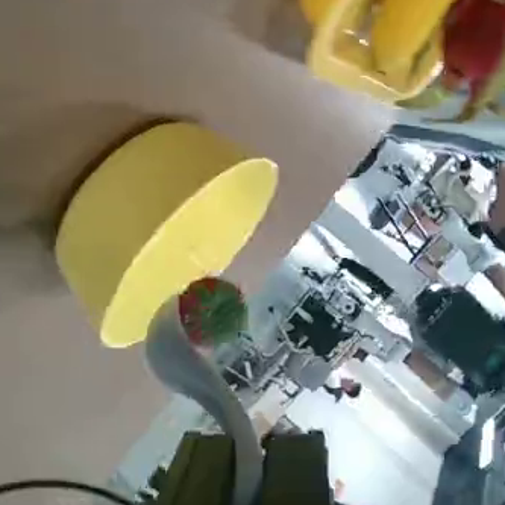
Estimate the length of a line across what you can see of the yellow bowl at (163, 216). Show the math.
Actual span: about 9.6 cm
Edges: (79, 300), (234, 145)
Span in the image = sqrt((234 - 79)^2 + (300 - 145)^2) = 219 px
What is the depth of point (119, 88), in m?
0.230
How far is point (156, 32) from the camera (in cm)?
22.4
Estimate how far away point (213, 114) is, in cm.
30.6
